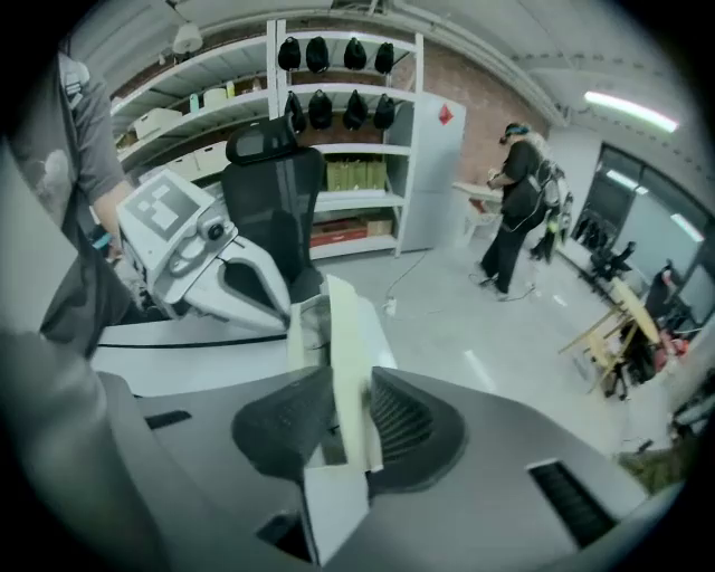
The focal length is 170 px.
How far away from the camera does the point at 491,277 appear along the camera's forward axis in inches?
59.71

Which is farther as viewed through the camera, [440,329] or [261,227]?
[440,329]

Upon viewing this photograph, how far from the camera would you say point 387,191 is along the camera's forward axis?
1.588m

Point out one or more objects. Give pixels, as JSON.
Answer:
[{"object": "raised cream lid", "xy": [346, 335]}]

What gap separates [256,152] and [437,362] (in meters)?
1.419

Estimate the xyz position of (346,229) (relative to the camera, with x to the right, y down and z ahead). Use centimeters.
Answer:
(-9.9, -54.5, 161.0)

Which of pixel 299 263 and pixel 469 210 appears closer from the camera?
pixel 299 263

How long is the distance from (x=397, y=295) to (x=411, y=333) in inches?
14.25

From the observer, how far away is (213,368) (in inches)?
5.99

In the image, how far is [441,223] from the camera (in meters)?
1.709

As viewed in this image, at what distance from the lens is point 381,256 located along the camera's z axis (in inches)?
70.33

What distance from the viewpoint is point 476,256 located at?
1836mm

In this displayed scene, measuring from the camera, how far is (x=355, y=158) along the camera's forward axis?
135.8 centimetres

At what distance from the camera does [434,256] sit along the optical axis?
5.933 feet

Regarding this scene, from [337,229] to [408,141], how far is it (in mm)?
1012

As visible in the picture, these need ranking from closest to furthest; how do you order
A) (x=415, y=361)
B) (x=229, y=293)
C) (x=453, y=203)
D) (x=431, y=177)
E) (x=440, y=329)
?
(x=229, y=293) → (x=415, y=361) → (x=440, y=329) → (x=431, y=177) → (x=453, y=203)

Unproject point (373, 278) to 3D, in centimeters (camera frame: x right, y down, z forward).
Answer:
(15.2, -5.6, 152.4)

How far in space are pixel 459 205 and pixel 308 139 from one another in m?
1.753
